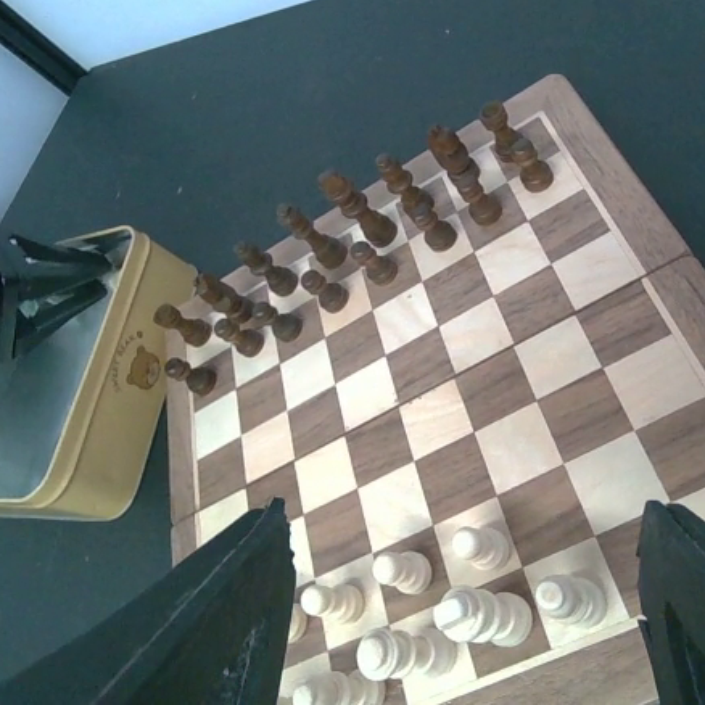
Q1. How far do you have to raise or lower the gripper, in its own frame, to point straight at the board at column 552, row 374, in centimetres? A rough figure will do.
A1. Down by 7 cm.

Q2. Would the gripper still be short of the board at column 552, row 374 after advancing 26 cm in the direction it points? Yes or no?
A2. No.

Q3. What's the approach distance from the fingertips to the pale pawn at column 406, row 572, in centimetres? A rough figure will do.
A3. About 10 cm.

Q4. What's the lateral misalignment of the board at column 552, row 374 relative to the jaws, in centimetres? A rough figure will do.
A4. Right by 4 cm.

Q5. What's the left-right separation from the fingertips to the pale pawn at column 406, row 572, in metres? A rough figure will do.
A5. Left by 0.02 m.

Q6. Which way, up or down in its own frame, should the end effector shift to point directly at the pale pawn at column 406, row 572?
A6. Down.

